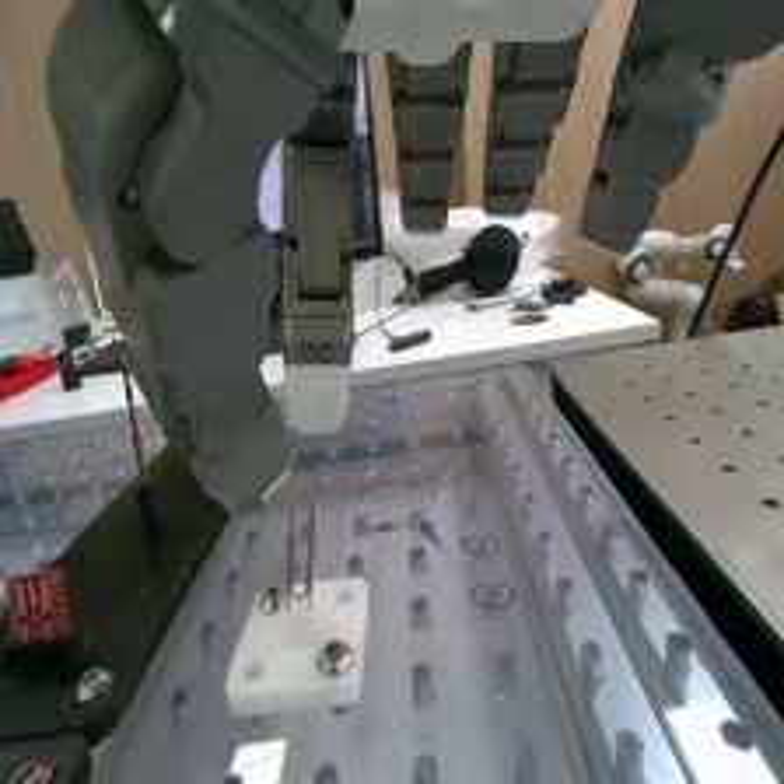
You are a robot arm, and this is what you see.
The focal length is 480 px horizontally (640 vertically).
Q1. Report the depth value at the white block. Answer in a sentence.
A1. I'd estimate 0.138 m.

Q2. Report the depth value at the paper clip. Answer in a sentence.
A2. I'd estimate 0.196 m.

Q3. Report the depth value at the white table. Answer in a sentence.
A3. I'd estimate 0.708 m.

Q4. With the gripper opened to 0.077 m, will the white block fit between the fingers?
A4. yes

